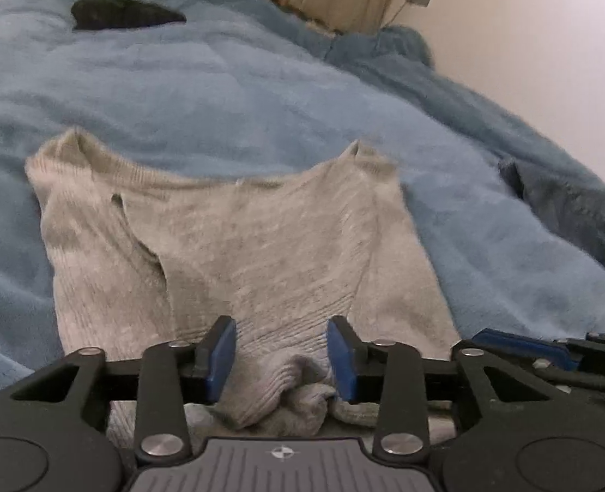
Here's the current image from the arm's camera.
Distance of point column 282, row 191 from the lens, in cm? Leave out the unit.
27.3
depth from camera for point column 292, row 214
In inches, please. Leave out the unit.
9.9
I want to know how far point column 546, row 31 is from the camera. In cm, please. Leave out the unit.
102.0
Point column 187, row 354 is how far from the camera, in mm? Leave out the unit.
106
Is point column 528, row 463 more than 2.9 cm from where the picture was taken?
yes
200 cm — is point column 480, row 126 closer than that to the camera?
yes
